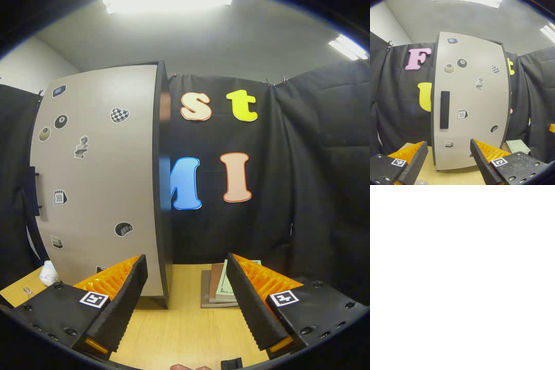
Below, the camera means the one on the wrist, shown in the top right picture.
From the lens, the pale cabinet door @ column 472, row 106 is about thirty-nine centimetres away.
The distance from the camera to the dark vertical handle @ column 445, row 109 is thirty-five centimetres.
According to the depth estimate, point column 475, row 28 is one hundred seventy-eight centimetres from the camera.
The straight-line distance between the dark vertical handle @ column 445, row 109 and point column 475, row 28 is two hundred forty-three centimetres.
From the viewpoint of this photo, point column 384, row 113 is sixty-eight centimetres away.
